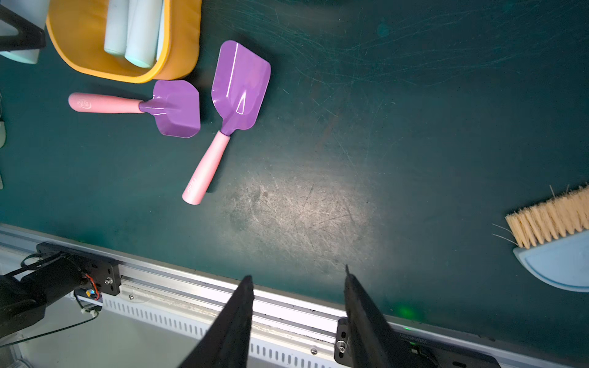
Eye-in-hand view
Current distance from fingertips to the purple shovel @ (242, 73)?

about 23.2 cm

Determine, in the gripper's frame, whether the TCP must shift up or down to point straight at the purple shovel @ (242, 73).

up

